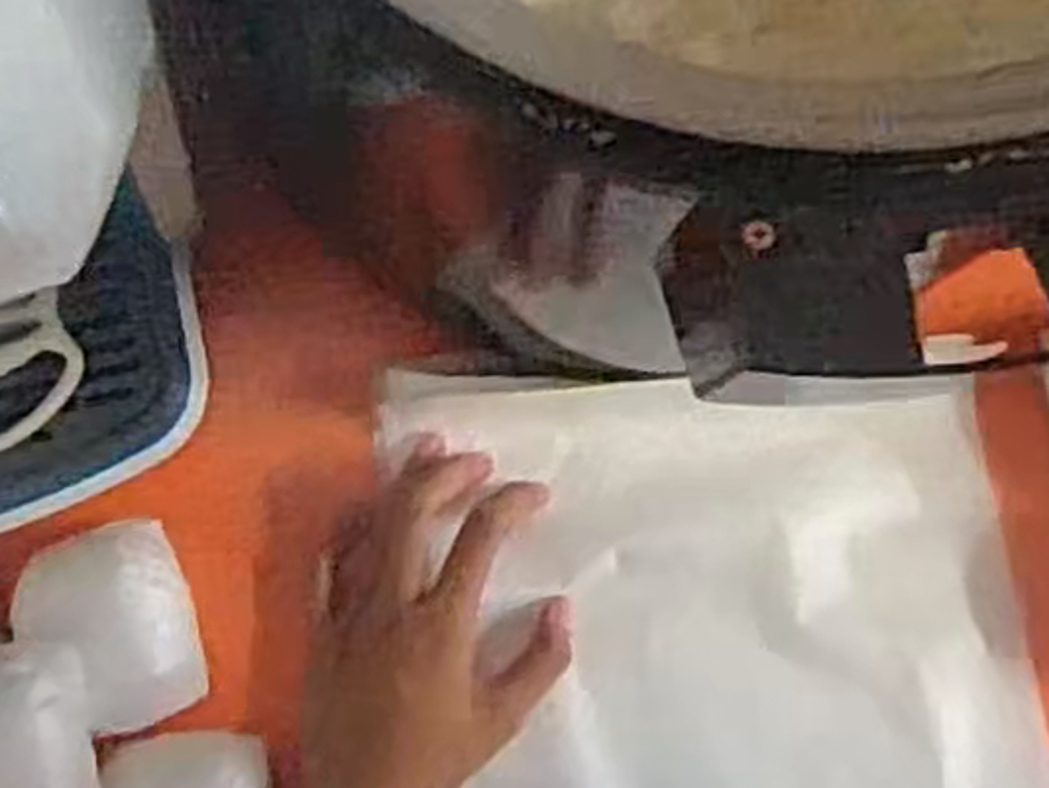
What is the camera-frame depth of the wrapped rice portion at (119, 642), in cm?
60.4
